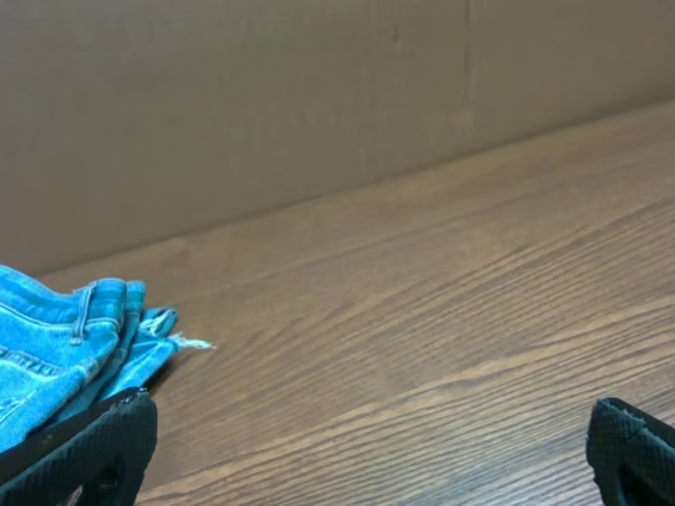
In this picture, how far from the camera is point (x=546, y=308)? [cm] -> Somewhere near 35.6 centimeters.
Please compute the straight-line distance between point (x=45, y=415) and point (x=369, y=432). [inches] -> Around 7.8 inches, point to point.
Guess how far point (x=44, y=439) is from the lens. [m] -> It's about 0.073 meters away.
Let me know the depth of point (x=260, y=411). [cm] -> About 33.1 centimeters.
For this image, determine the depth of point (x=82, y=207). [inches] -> Roughly 22.4 inches.
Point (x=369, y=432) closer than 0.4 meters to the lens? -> yes
